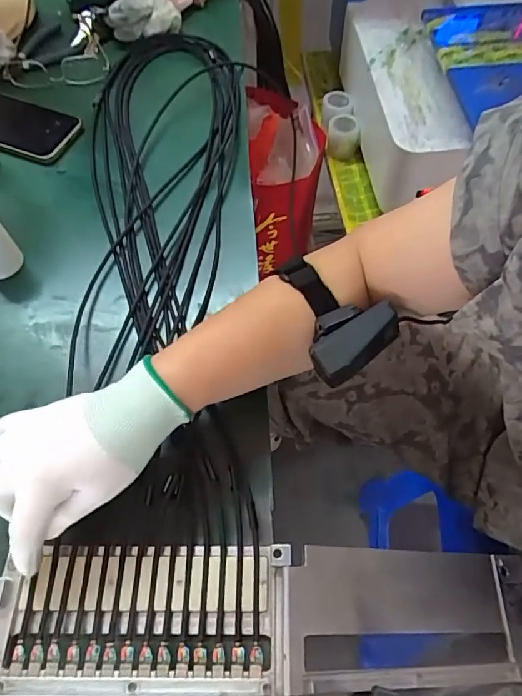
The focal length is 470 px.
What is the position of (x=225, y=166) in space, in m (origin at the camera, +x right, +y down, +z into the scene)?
(-0.038, -0.197, 0.516)

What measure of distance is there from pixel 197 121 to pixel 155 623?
52.2cm

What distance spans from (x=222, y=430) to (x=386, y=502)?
666 millimetres

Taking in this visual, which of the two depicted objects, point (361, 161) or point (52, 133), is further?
point (361, 161)

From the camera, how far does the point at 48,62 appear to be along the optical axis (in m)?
0.59

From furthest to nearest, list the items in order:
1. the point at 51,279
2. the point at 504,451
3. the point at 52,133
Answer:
the point at 52,133
the point at 51,279
the point at 504,451

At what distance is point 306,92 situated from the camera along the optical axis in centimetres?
101.9

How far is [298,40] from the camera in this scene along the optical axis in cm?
87.8

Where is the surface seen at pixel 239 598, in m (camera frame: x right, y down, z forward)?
(-0.015, 0.174, 0.322)

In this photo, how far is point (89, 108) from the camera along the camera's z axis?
57.4cm

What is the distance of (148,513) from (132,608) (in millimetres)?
63

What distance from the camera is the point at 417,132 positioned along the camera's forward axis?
0.61m

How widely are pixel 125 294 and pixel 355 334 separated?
0.24m

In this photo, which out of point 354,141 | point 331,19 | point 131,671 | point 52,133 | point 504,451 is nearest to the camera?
point 131,671

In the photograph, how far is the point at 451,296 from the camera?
333mm

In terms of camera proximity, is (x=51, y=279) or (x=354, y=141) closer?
(x=51, y=279)

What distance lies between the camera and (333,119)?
0.75 meters

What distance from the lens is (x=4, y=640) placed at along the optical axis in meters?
0.32

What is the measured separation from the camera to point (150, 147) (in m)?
0.54

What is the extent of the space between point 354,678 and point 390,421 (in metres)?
0.21

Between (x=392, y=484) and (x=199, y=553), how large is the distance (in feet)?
2.26

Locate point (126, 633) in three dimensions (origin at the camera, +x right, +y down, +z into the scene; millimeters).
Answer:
(-90, 192, 315)
